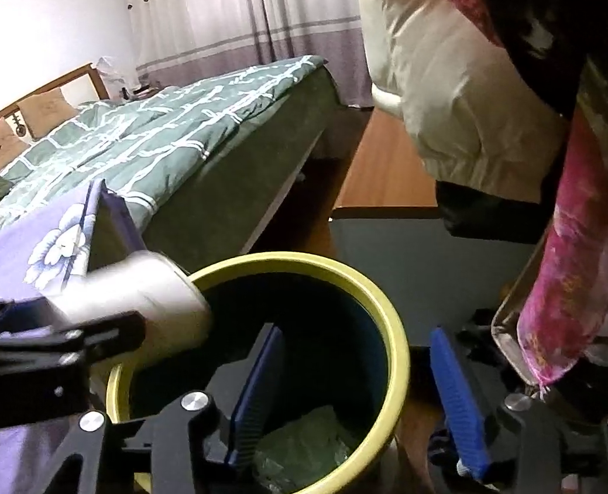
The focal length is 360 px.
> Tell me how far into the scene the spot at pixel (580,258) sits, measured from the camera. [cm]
Around 11.3 centimeters.
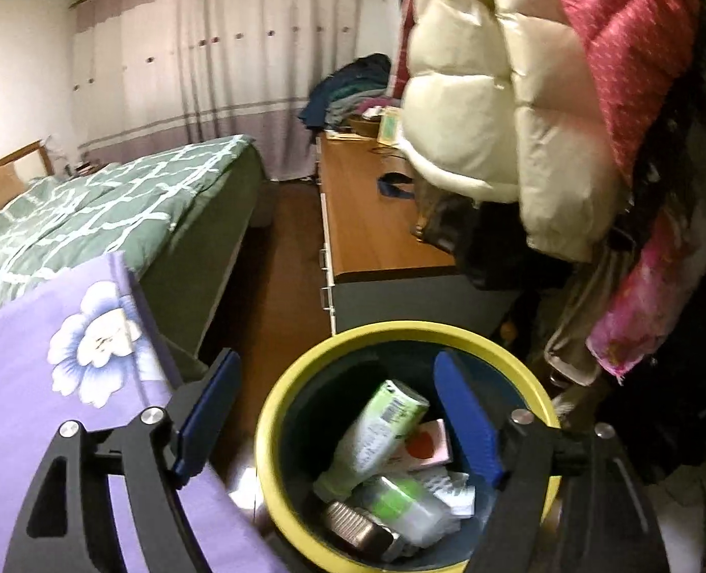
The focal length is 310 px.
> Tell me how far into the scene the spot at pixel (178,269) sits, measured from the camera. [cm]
Around 79.4 centimeters.
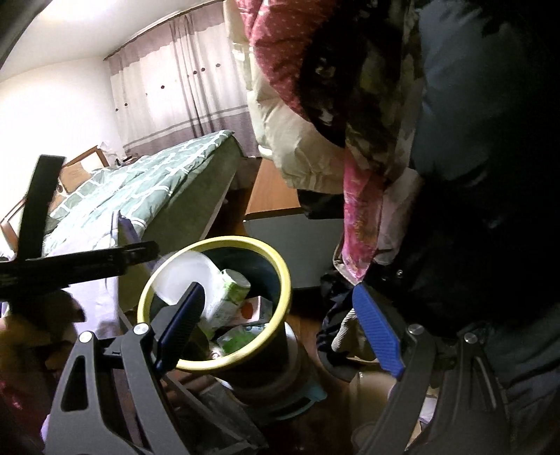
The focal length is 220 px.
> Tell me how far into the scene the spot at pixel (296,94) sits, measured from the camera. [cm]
Around 16.0 centimeters.
